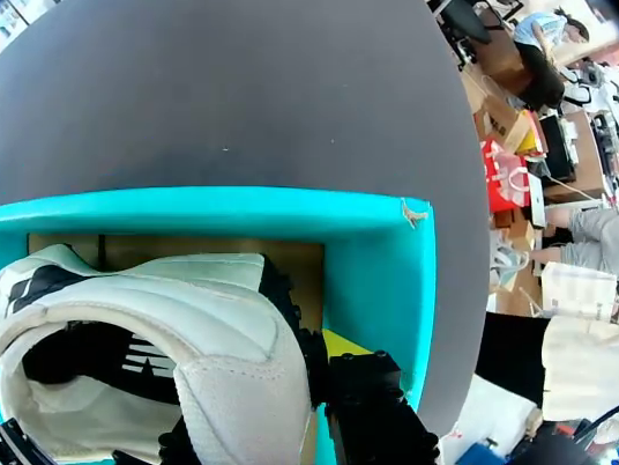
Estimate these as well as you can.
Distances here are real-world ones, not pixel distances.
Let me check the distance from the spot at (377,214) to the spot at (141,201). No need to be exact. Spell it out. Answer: eight centimetres
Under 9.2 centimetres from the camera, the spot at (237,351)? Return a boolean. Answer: true
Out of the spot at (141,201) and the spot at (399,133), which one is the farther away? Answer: the spot at (399,133)
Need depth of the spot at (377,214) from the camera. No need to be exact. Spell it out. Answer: eight centimetres
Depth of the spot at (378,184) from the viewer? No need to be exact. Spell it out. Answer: twenty-three centimetres
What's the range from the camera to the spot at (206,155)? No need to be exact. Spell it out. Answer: twenty centimetres
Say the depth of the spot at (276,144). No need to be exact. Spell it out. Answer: twenty-one centimetres
